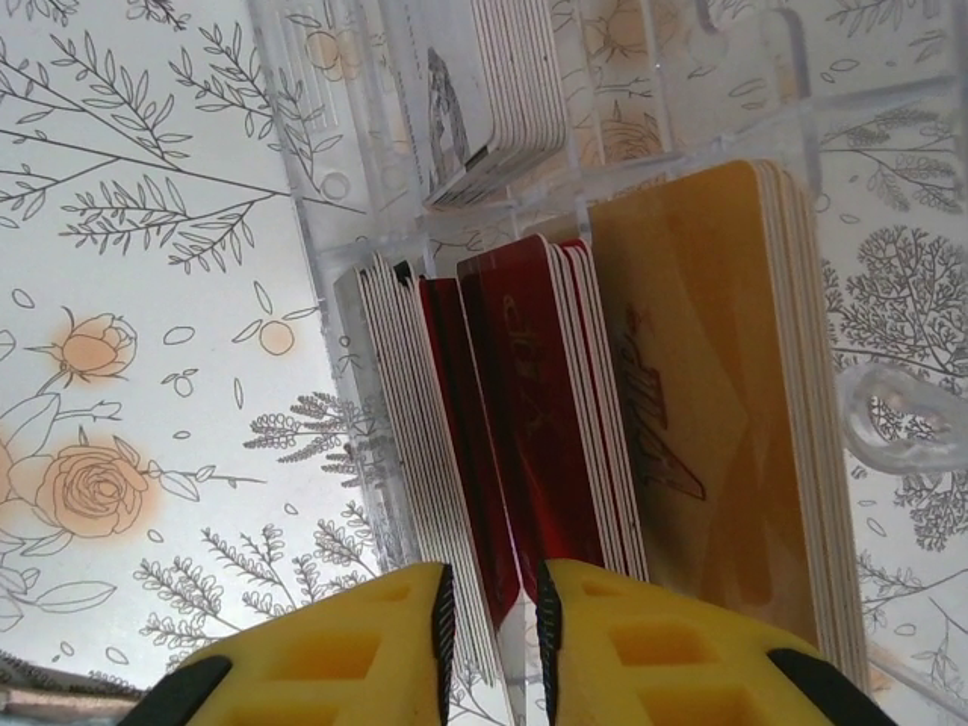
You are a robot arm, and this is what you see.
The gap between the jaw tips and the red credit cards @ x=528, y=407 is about 33 millimetres.
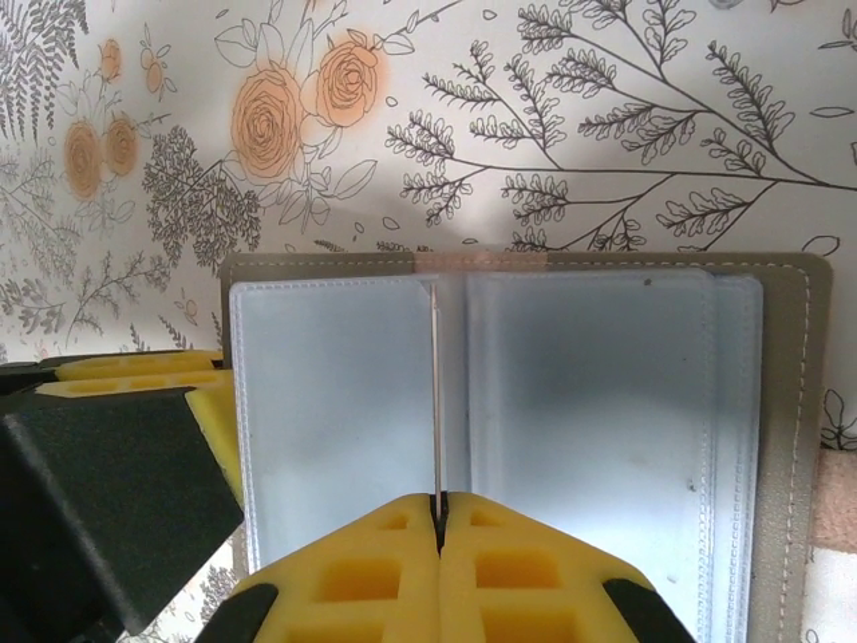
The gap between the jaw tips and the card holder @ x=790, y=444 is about 80 millimetres.
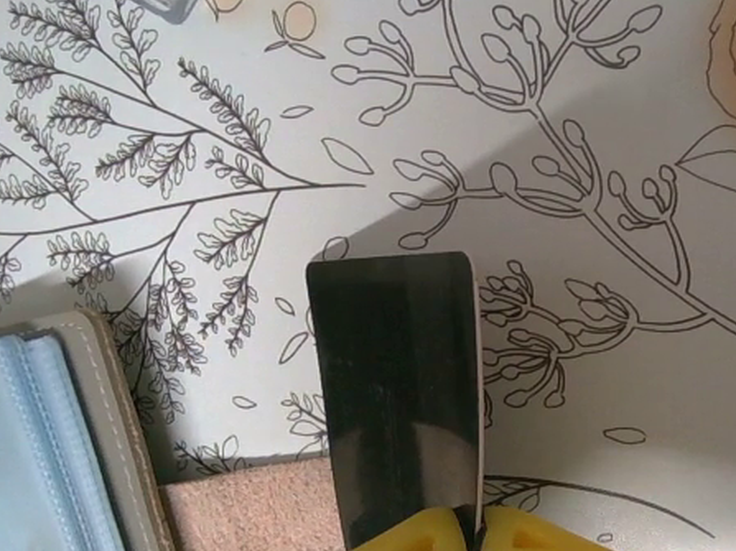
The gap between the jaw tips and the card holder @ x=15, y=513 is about 117 millimetres.
